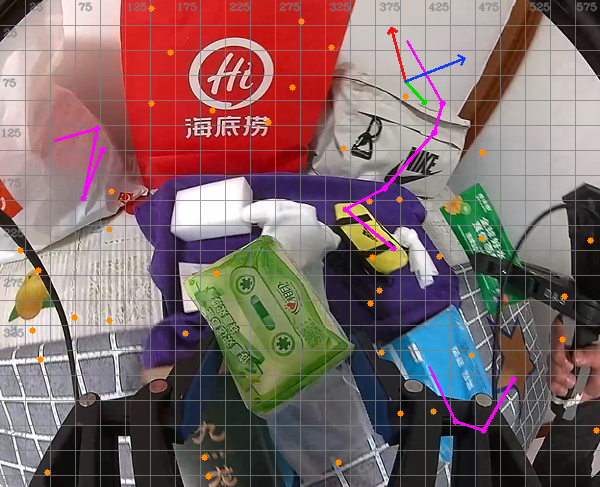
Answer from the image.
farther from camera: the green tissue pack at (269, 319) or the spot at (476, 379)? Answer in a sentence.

The spot at (476, 379), it's more distant.

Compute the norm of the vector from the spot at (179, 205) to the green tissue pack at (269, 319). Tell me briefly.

Somewhere around 7.7 inches.

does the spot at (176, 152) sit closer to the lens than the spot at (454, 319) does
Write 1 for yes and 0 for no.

0

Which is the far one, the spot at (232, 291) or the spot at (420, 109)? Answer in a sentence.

The more distant is the spot at (420, 109).

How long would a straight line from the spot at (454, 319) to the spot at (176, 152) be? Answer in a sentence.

It comes to 14.4 inches.

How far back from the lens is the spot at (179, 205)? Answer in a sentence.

I'd say 9.6 inches.

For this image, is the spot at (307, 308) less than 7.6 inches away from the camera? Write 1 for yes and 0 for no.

1

